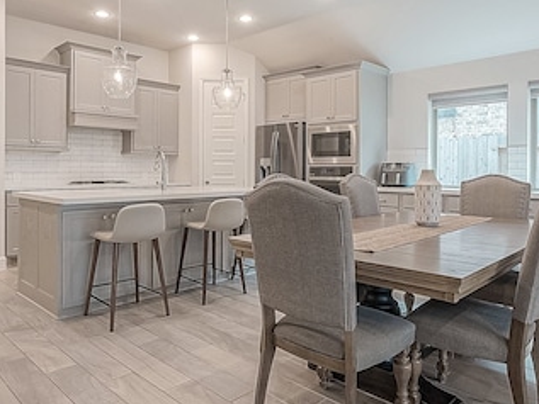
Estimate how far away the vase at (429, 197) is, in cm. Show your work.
Edges: (427, 169), (427, 226)
Actual span ≈ 33.6 cm
Apparent span = 226 - 169 = 57 px
Focal length ≈ 440 px
Distance from the camera = focal length * actual span / apparent span = 440 * 33.6 / 57 = 259.4 cm
